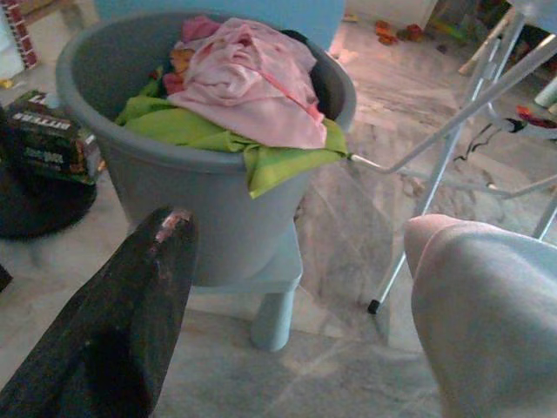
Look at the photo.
(1) In terms of depth, which comes first from the camera: point x=139, y=147 or point x=385, y=398?
1. point x=385, y=398
2. point x=139, y=147
Solution: 2
(2) Depth-wise, which is further back, point x=136, y=32 or point x=295, y=351?
1. point x=136, y=32
2. point x=295, y=351
Solution: 2
(3) What's the depth to point x=127, y=105?
1. 379 mm
2. 265 mm
3. 541 mm
Solution: 1
(4) Point x=164, y=256: less than 100 mm from camera?
1. Yes
2. No
Solution: 1
(5) What distance is point x=48, y=137 from the camera at?
1. 872 mm
2. 598 mm
Solution: 1
(6) How far from point x=139, y=147 is point x=164, y=256?
1. 117 mm
2. 229 mm
Solution: 2
(7) I need the actual distance from point x=136, y=32 to point x=127, y=105, not the on-screen one.
1. 143 mm
2. 88 mm
3. 233 mm
Solution: 1
(8) I'd like to know the distance between point x=48, y=137 and point x=385, y=398.
1. 1727 mm
2. 1004 mm
Solution: 2
